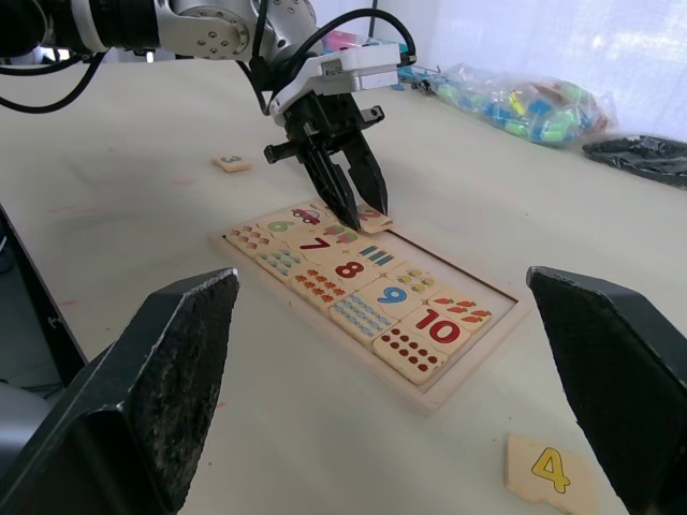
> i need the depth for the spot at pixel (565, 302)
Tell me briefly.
8.6 cm, roughly.
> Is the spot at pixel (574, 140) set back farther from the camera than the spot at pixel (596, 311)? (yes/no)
Yes
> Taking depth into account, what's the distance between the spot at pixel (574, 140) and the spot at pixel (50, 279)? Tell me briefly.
Best guess: 71.9 cm.
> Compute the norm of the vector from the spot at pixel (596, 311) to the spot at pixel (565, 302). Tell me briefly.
Around 1.1 cm.
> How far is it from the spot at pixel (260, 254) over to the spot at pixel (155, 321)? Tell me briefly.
I get 24.7 cm.
